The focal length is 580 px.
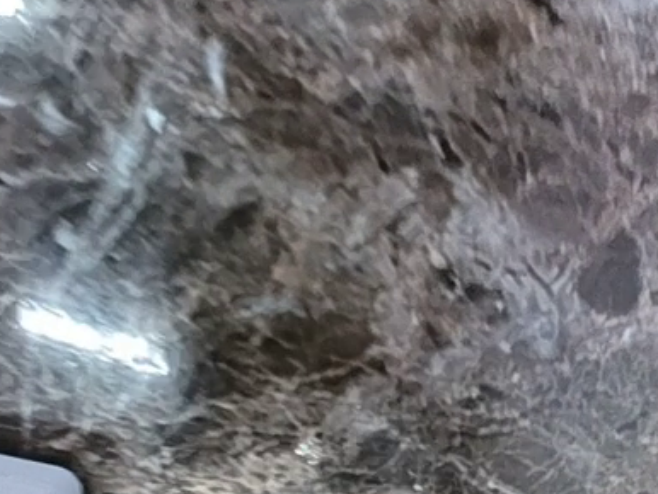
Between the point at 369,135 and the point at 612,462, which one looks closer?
the point at 369,135

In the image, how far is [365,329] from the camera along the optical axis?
0.351 feet

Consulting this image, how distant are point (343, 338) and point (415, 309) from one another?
1.4cm

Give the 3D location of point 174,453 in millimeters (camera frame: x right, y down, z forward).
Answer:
(-31, 43, 112)

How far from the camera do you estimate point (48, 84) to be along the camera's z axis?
92 mm

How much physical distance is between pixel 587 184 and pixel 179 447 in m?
0.095

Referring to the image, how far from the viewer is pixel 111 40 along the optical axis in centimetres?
9.1

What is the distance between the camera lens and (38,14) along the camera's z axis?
0.089m

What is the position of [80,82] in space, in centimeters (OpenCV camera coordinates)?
(-4.3, -2.9, 9.3)

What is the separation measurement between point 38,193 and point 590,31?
0.345 ft

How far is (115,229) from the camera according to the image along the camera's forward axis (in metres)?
0.100

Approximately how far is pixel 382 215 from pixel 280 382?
0.037 metres

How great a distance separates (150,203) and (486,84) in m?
0.062

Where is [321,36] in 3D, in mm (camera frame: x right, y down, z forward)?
(-1, -35, 94)

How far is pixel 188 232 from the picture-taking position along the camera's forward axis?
101 mm

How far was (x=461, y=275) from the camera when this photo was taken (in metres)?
0.106

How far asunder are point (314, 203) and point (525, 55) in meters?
0.046

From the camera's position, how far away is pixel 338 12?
0.304 feet

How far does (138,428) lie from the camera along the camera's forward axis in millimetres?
110
